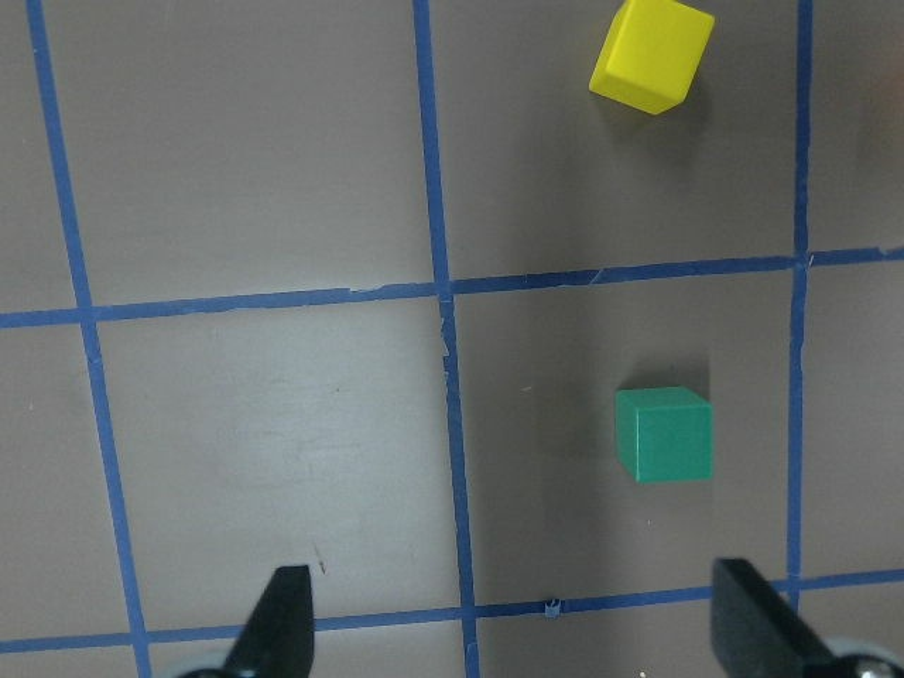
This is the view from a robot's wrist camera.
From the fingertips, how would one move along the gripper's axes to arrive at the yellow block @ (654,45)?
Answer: Right: 9.9 centimetres; up: 20.0 centimetres; forward: 23.7 centimetres
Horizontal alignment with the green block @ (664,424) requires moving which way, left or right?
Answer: Right
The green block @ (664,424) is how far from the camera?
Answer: 41.0 centimetres
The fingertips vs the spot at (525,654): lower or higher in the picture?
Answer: Higher
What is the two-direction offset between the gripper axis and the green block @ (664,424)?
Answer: Right: 11.6 centimetres; down: 2.3 centimetres
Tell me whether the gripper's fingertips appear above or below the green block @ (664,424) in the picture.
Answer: Below
